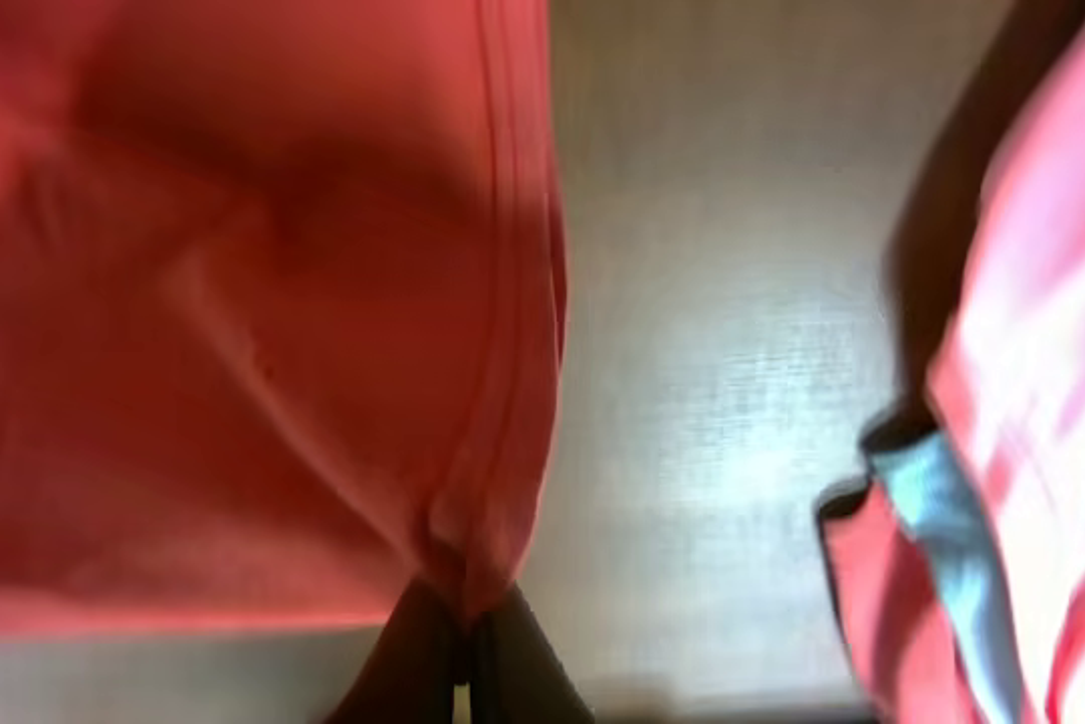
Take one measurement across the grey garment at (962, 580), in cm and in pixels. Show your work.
Physical span ≈ 2.2 cm
Opposite edges: (938, 591), (998, 565)
Apparent span = sqrt((998 - 938)^2 + (591 - 565)^2) = 65 px
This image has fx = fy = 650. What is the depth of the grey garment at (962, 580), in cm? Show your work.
Depth = focal length * physical span / apparent span = 650 * 2.2 / 65 = 22.0 cm
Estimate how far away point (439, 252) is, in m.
0.200
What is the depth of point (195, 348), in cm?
20.6
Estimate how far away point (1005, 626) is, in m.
0.234
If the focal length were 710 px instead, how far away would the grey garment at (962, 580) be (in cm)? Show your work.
Depth = focal length * physical span / apparent span = 710 * 2.2 / 65 = 24.0 cm
